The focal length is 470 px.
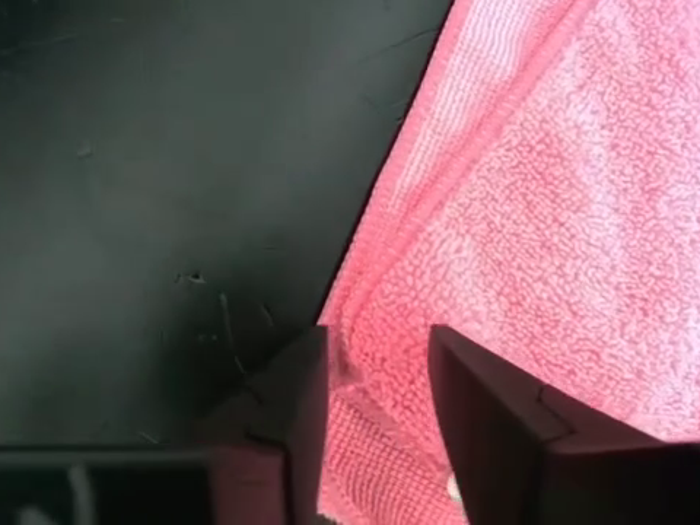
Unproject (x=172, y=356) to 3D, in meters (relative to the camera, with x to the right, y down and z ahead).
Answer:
(-0.043, 0.023, 0.113)

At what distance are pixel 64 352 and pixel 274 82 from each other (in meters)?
0.084

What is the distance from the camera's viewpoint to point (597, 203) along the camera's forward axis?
5.49 inches

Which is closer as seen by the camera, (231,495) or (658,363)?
(231,495)

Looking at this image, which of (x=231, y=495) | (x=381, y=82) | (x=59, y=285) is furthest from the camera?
(x=381, y=82)

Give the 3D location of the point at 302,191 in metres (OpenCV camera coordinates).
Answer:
(-0.013, -0.019, 0.124)

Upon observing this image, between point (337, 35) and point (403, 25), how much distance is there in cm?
2.0

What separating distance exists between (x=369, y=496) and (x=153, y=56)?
0.121 metres

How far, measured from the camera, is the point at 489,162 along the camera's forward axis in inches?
5.24

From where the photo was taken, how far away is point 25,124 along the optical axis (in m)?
0.108

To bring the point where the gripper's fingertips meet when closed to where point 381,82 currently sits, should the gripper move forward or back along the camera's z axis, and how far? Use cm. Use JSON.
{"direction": "forward", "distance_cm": 2.3}

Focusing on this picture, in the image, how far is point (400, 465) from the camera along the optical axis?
114mm

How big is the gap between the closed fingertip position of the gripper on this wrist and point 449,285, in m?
0.028

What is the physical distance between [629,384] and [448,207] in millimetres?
75

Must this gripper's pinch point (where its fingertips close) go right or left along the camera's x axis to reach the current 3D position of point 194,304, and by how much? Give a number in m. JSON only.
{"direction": "left", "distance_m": 0.045}

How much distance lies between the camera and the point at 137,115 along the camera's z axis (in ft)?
0.377

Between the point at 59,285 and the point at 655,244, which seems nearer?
the point at 59,285

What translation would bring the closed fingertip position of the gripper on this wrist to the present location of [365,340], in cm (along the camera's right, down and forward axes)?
(-0.4, -0.1, 0.7)

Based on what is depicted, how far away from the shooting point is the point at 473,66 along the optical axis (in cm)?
13.7

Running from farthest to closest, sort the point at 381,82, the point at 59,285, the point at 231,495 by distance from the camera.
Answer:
the point at 381,82
the point at 59,285
the point at 231,495

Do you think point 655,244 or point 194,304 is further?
point 655,244

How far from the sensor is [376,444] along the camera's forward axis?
0.373 feet

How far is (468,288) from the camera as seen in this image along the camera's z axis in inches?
5.00

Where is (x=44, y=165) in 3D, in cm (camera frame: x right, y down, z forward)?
(-7.2, -2.3, 10.9)

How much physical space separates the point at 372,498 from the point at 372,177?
0.082 metres

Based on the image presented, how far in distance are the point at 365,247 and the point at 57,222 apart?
0.075 m

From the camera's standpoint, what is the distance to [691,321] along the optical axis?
0.145 m
